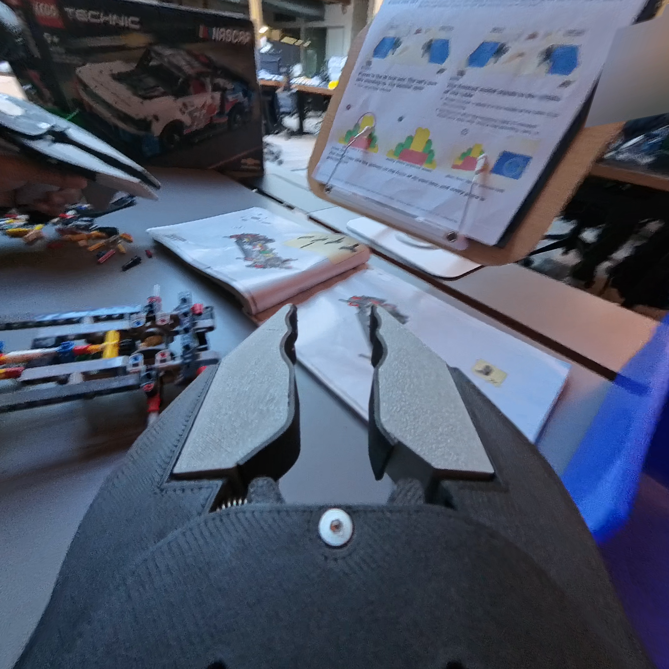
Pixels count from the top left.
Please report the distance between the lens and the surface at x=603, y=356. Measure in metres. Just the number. 0.297
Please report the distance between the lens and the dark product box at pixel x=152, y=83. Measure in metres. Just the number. 0.571
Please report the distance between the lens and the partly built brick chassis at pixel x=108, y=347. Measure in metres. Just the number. 0.190
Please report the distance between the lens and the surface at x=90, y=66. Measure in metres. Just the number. 0.541
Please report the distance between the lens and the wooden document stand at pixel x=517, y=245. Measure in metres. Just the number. 0.296
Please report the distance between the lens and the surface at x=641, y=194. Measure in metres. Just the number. 1.103
